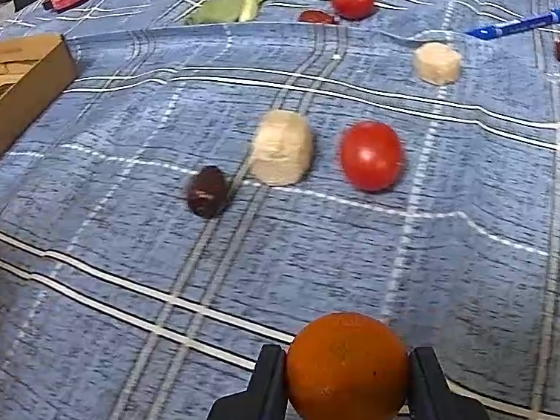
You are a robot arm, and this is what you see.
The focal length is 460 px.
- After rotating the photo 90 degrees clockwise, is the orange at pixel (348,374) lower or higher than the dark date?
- lower
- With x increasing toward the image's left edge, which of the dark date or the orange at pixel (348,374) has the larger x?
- the dark date
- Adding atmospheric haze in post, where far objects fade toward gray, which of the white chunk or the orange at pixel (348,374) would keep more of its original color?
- the orange
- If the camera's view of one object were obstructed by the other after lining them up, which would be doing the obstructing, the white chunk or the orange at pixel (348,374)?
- the orange
